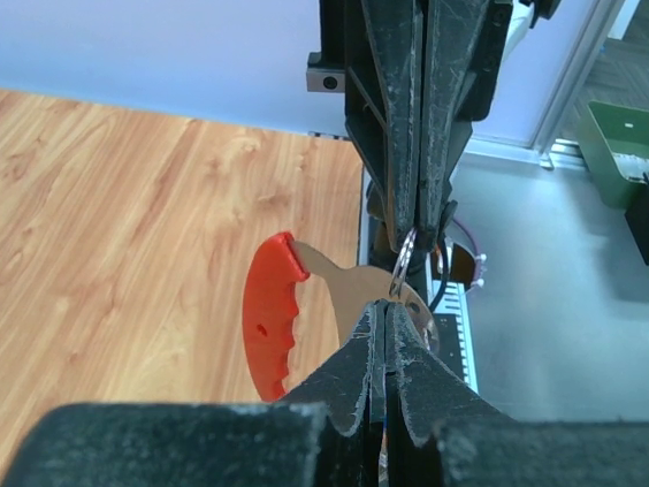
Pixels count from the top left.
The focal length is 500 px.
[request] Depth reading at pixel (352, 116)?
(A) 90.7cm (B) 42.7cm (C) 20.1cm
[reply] (C)
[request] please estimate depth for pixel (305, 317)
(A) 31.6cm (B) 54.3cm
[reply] (B)
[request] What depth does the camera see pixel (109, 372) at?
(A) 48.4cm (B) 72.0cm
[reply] (A)
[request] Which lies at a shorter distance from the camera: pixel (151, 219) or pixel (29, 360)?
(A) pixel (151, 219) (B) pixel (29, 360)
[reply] (B)
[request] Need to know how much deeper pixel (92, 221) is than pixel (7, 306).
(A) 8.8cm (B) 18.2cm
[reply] (A)
